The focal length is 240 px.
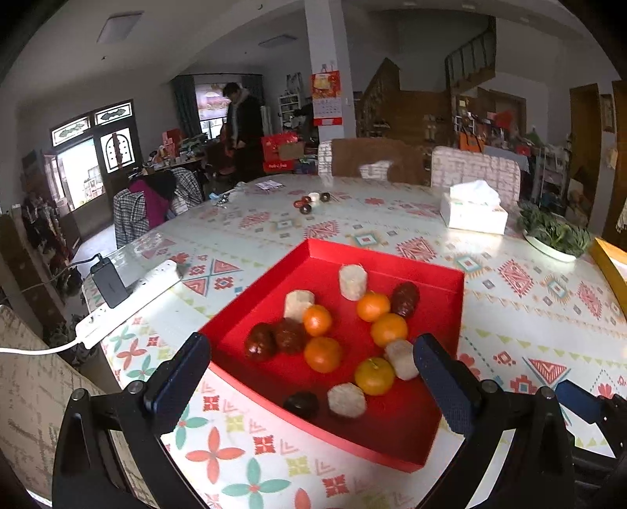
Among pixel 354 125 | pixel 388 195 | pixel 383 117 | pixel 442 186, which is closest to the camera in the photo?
pixel 388 195

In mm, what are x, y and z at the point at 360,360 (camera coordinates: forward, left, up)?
(217, -46, -93)

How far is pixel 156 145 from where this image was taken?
3.852 m

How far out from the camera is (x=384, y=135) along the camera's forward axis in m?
3.327

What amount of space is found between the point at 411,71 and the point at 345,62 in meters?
1.899

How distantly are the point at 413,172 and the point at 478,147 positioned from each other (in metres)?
1.990

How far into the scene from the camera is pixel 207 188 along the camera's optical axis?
330.4 centimetres

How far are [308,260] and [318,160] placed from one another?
0.839 metres

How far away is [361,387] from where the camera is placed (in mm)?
174

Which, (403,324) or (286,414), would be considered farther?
(403,324)

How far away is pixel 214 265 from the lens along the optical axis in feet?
1.308

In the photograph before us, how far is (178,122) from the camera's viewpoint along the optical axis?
13.543 ft

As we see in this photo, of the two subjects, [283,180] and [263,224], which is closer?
[263,224]

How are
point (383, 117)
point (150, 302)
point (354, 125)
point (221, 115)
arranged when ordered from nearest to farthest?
point (150, 302) < point (354, 125) < point (383, 117) < point (221, 115)

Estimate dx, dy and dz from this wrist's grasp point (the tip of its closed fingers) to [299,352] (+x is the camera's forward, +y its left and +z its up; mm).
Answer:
(95, 13, -52)

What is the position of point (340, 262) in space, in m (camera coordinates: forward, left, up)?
(0.355, -0.041, 0.002)

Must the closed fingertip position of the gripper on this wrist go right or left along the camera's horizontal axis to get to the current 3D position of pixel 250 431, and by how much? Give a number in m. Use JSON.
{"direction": "left", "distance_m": 0.053}

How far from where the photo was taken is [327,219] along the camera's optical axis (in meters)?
0.512

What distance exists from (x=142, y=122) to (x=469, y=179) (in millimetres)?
5602

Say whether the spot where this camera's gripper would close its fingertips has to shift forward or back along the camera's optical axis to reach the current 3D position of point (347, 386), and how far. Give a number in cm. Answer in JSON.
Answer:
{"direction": "forward", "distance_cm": 4.6}

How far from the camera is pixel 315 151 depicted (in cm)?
275.3

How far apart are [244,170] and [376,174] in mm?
2874

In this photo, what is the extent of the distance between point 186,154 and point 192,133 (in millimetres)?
2016

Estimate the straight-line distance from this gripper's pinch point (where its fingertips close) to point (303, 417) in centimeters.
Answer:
9.2

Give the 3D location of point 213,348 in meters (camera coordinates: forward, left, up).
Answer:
(0.239, 0.109, -0.093)

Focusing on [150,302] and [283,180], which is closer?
[150,302]

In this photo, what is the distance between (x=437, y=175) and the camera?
839mm
